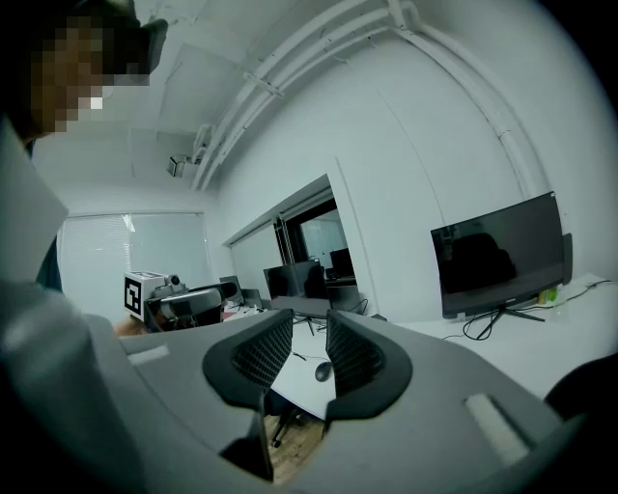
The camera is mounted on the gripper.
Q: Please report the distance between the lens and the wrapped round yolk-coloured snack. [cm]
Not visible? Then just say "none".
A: none
